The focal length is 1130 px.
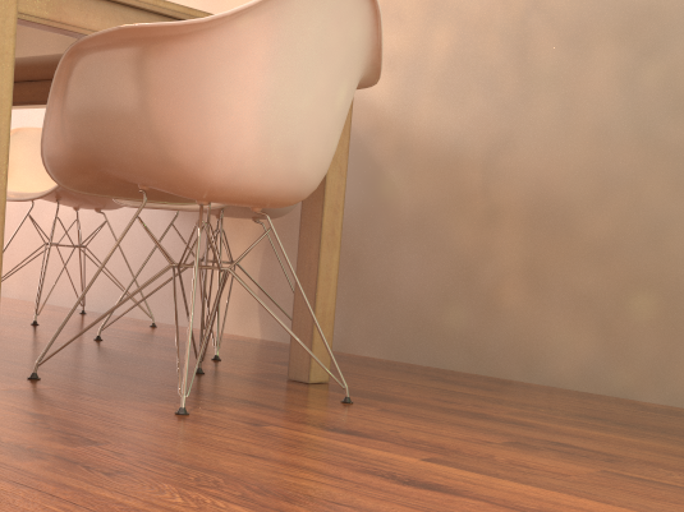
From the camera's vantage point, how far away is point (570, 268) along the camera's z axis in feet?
10.4

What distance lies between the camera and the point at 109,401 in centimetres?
218

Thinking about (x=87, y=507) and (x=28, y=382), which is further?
(x=28, y=382)

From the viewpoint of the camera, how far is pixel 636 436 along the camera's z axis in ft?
7.68

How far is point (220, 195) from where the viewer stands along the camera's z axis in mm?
2259

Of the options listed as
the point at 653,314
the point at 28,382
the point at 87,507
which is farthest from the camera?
the point at 653,314

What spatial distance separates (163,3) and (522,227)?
136 centimetres

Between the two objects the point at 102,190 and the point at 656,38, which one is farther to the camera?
the point at 656,38

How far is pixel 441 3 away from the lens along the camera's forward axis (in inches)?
139

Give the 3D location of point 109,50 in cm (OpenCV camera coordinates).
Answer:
(-45, -40, 222)

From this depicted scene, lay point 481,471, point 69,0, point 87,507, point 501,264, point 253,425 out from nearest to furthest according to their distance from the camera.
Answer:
point 87,507
point 481,471
point 253,425
point 69,0
point 501,264

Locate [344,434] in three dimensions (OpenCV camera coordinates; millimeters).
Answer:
(5, 325, 2027)

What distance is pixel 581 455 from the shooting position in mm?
2028

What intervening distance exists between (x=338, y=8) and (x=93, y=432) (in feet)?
3.13

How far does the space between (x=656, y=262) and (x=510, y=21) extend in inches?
33.5

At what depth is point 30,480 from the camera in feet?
4.71

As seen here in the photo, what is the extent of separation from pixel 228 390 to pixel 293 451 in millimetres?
716

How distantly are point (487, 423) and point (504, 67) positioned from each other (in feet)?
4.50

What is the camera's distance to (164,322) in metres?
4.31

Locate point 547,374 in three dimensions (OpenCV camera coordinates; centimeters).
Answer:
(58, 34, 320)

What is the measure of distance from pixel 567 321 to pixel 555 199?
1.13 feet

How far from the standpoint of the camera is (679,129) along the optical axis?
299 centimetres

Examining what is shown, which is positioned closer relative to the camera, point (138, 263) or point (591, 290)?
point (591, 290)
